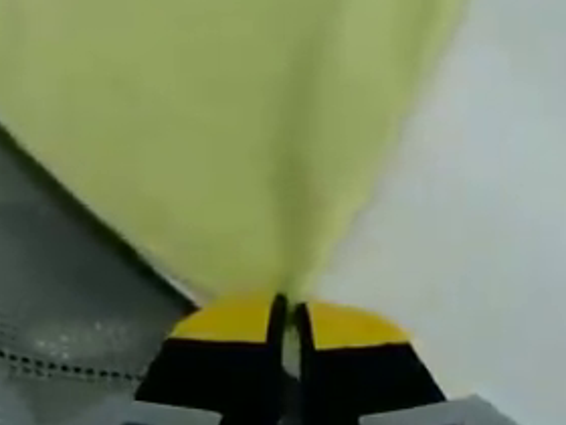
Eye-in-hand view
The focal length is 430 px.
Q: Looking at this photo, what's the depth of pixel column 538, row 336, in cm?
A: approximately 11.9 cm
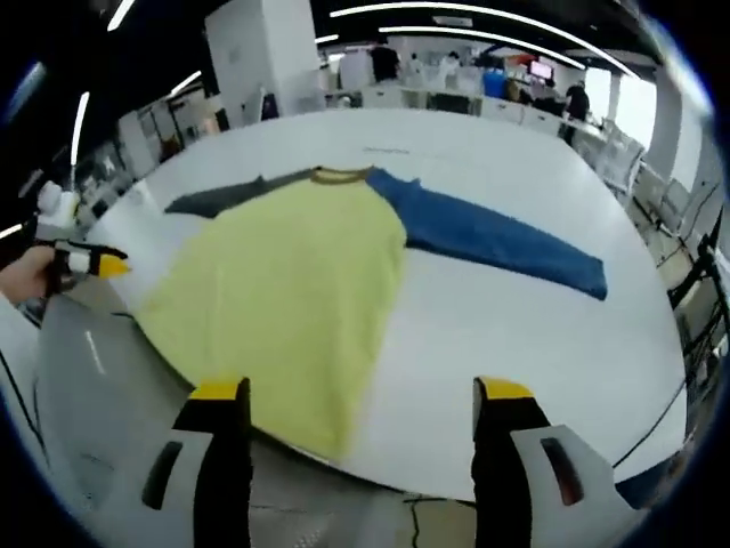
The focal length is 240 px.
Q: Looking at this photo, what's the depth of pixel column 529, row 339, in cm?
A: approximately 18.7 cm
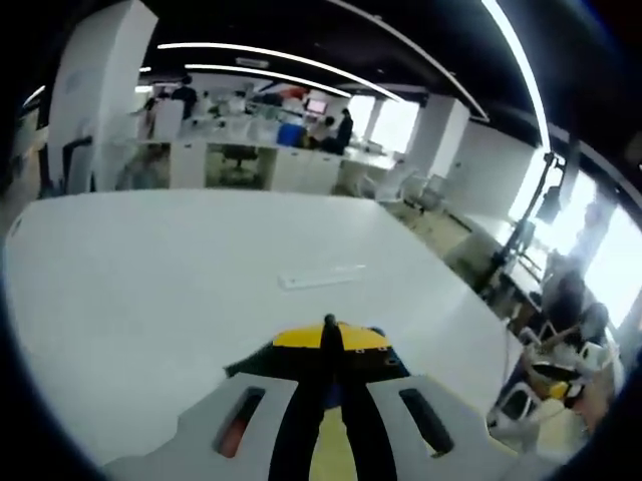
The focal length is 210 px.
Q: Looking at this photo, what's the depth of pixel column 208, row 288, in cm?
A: approximately 43.7 cm
